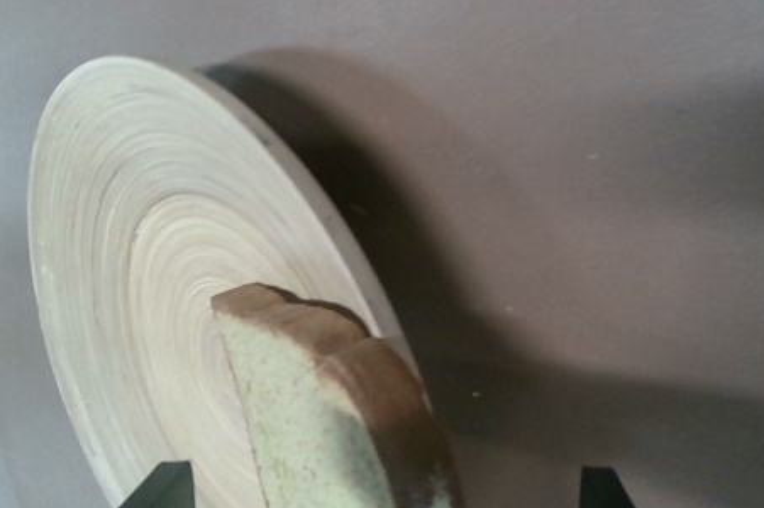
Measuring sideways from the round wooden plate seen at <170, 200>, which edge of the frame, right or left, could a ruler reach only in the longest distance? Right.
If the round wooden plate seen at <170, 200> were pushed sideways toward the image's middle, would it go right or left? Right.
